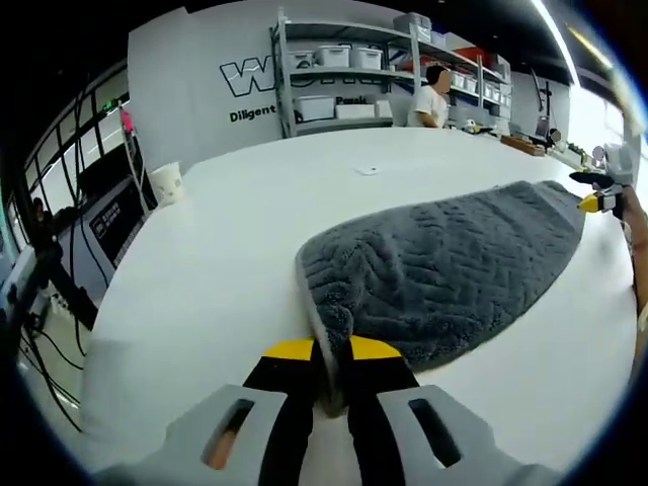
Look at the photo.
lens-to-white cup at pixel (165, 182) distance - 354 mm
camera-to-white table at pixel (223, 273) distance - 198 mm
depth separation the standing person at pixel (435, 96) to point (166, 125) - 212 mm
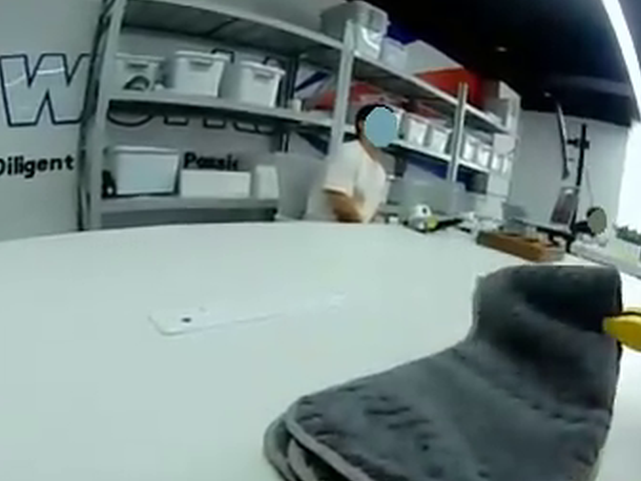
lens-to-point (262, 29) distance - 2347 mm
camera-to-point (598, 342) distance - 286 mm
depth separation point (590, 397) to point (275, 27) - 2040 mm
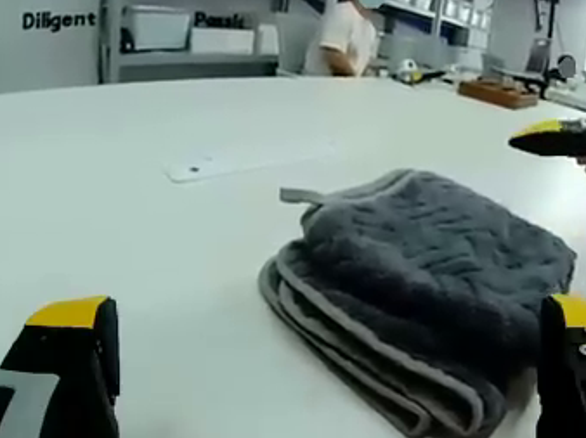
lens-to-folded grey towel at pixel (432, 272) distance - 178 mm
camera-to-white table at pixel (23, 194) distance - 309 mm
depth separation point (127, 373) to point (39, 35) - 1588 mm
